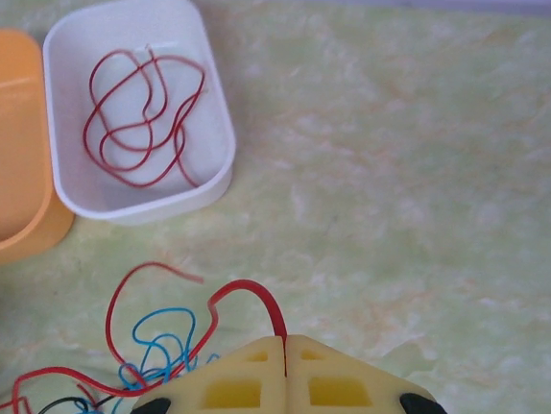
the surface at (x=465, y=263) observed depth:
36cm
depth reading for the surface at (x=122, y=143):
41cm
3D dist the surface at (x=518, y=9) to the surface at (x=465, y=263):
36cm
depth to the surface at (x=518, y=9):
48cm
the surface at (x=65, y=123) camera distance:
37cm
